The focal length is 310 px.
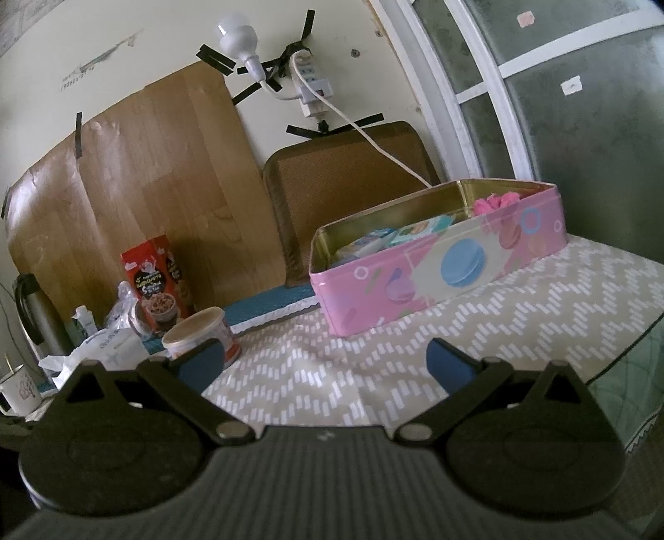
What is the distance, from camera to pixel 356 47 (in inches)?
22.08

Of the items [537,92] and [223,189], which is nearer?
[537,92]

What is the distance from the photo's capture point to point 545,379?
0.210 feet

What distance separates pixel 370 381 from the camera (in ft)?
0.657

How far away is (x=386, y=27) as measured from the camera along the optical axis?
1.750 feet

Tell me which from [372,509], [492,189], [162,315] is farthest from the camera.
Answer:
[162,315]

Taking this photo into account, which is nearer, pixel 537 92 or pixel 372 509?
pixel 372 509

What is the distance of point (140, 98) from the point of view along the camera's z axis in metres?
0.513

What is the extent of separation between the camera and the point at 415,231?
0.389 meters

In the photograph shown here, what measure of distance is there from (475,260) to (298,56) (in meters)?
0.494

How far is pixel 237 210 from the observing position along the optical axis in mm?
595

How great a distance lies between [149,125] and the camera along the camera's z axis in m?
0.529

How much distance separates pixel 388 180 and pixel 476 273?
369 millimetres

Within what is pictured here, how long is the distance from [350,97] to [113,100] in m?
0.537

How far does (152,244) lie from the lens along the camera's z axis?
19.36 inches

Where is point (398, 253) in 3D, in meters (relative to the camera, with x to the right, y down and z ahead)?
(0.064, -0.013, 0.264)

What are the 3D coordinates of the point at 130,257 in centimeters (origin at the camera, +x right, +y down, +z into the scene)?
(-34.8, -1.9, 48.6)

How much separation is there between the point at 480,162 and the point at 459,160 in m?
0.049

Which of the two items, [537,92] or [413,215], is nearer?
[537,92]

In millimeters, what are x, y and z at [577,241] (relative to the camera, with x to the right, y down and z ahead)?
(280, -30, 259)

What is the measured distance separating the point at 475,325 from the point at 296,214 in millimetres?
441

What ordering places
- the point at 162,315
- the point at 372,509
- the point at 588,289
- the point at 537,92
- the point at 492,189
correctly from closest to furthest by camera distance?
the point at 372,509, the point at 588,289, the point at 537,92, the point at 492,189, the point at 162,315

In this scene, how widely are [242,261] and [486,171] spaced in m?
0.538
